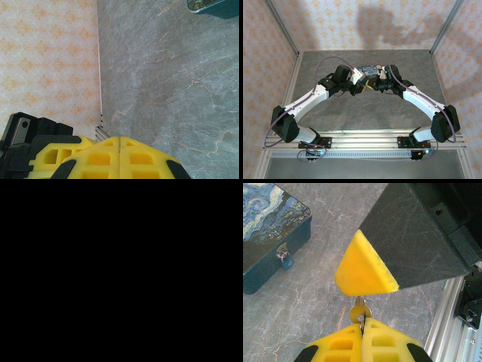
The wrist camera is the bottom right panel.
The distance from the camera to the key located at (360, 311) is 0.099 metres.
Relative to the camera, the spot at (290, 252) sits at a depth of 0.282 metres.
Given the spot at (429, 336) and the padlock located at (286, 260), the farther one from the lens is the spot at (429, 336).
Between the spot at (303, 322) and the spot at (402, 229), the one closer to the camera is the spot at (402, 229).
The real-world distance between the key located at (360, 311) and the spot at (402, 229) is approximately 0.060 metres.
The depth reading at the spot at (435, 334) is 0.333 metres.
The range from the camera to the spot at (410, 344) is 0.063 metres.
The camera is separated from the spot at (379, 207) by 0.063 metres.
